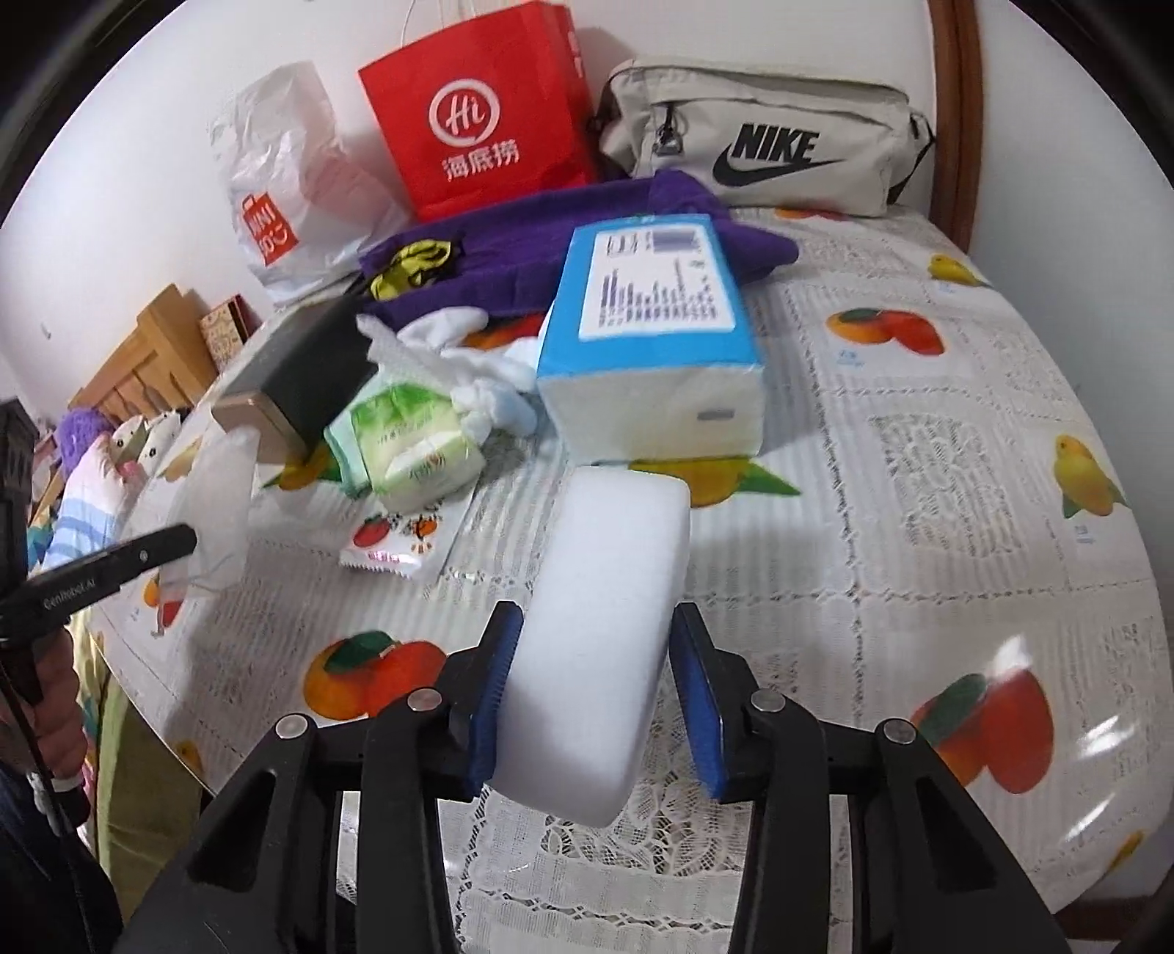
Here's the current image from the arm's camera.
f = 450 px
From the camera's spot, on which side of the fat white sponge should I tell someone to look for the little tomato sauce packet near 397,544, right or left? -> Left.
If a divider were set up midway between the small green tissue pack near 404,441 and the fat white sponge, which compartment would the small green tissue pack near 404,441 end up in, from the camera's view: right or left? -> Left.
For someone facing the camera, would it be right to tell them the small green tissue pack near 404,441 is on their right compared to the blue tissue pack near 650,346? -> Yes.
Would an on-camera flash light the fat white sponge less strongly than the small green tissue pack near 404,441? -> No.
